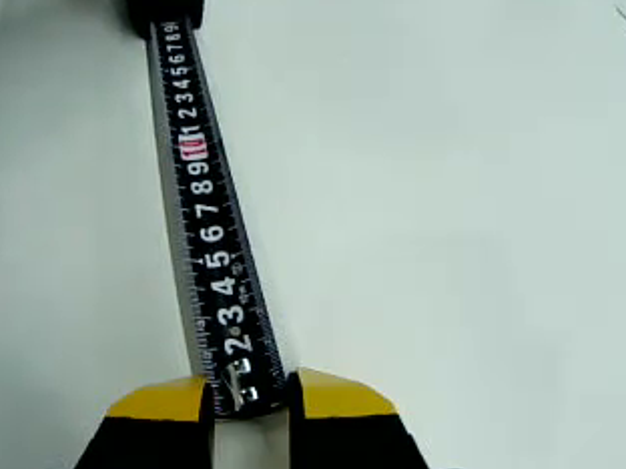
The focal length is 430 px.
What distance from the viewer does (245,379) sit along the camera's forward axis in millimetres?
122

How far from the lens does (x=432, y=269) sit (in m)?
0.157

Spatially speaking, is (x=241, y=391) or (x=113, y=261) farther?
(x=113, y=261)

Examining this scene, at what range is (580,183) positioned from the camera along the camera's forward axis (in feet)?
0.611

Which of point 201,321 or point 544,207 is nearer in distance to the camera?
point 201,321

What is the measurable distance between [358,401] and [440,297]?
0.070m

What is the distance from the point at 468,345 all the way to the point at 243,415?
8.1 cm

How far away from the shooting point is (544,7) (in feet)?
0.898

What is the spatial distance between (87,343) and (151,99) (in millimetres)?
117

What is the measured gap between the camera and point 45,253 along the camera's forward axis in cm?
14.2

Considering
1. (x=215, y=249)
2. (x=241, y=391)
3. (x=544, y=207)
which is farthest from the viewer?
(x=544, y=207)

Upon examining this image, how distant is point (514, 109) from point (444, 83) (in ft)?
0.137

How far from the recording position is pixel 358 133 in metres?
0.185

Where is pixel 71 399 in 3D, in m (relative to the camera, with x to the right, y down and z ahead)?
(-0.077, 0.059, 0.119)

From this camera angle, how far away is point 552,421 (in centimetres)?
13.2

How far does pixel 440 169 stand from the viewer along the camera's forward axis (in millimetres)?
180

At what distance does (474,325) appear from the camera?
0.486ft

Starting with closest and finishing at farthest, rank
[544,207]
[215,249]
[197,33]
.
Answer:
[215,249]
[544,207]
[197,33]

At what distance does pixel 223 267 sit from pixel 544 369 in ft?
0.416

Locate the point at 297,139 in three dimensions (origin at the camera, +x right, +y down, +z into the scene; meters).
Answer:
(-0.006, -0.041, 0.180)

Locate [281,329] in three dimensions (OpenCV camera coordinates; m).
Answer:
(-0.010, 0.032, 0.141)

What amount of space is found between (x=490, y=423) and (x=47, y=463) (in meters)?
0.149

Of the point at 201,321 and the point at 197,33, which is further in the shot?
the point at 197,33
